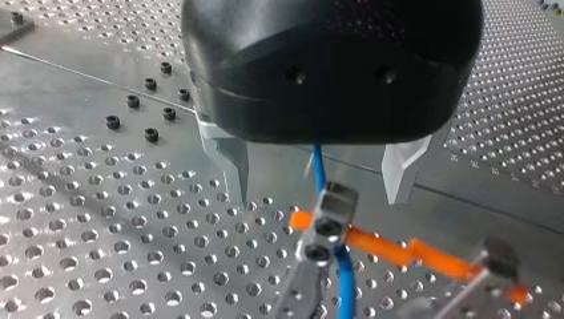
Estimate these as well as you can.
Question: Can you estimate how far the surface at (85, 287) is from the surface at (508, 124)? Tell me briefly.
Answer: Around 43.7 cm, point to point.

Question: Tell me which of the surface at (69, 205) and the surface at (136, 27) sits nearer to the lens. Tell me briefly.
Answer: The surface at (69, 205) is nearer the lens.

Question: Measure the straight-line distance from the surface at (472, 130) to the surface at (432, 233). Tell me briefly.
Answer: Around 16.8 cm.

Question: Could you check which is nearer to the camera, the surface at (508, 124) or the surface at (85, 287)? Tell me briefly.
Answer: It looks like the surface at (85, 287) is nearer.

Question: quick check: the surface at (472, 130) or the surface at (432, 233) closer to cam? Tell me briefly.
Answer: It looks like the surface at (432, 233) is nearer.

Question: Tell me the distance from the camera to the surface at (285, 267). Tell me briefly.
Answer: Close to 25.1 cm.

Question: Say how far the surface at (285, 267) is from the surface at (69, 205). Tell me briefly.
Answer: Estimated: 13.8 cm.

